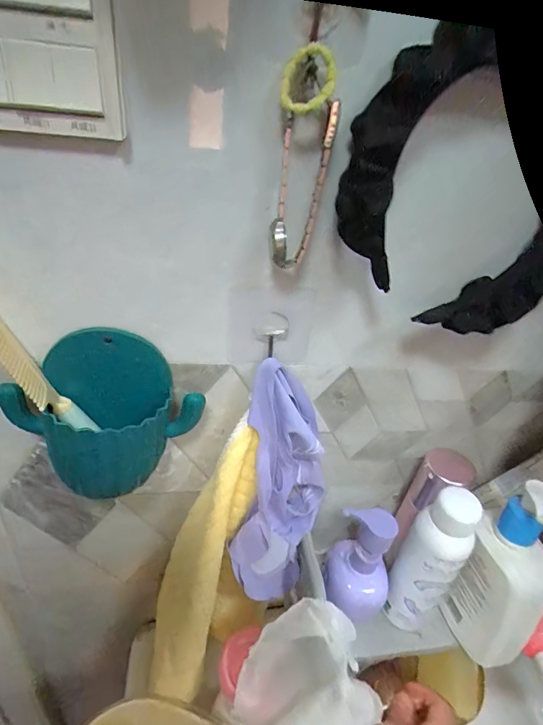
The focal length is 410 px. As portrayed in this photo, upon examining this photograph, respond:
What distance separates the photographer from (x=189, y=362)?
0.321 metres

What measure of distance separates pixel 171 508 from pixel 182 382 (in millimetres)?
151

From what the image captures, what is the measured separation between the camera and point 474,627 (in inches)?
14.67

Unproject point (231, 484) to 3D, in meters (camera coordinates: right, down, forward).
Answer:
(-0.033, 0.100, 0.340)

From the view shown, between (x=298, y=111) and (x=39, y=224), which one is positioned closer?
(x=298, y=111)

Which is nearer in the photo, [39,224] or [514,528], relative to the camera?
[39,224]

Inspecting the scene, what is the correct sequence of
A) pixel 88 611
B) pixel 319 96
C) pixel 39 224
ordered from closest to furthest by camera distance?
pixel 319 96 → pixel 39 224 → pixel 88 611

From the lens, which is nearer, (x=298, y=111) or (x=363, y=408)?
(x=298, y=111)

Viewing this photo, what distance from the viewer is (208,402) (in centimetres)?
34.3

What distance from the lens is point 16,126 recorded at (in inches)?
8.50

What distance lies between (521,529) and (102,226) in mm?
390

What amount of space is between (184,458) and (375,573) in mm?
206

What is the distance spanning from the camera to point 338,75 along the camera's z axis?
217mm

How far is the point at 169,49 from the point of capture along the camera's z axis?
160mm

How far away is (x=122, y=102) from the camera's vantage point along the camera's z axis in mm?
212

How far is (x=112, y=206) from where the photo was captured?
9.75 inches

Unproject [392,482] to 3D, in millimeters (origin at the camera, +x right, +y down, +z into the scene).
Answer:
(130, 129, 444)

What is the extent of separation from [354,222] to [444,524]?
0.250 metres

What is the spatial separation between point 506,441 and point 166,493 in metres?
0.345

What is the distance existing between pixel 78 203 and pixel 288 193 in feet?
0.409

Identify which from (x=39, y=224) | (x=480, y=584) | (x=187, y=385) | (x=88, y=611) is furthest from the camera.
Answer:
(x=88, y=611)

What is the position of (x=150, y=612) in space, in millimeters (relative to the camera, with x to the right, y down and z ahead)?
(-147, 304, 505)

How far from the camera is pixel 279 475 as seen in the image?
0.350m
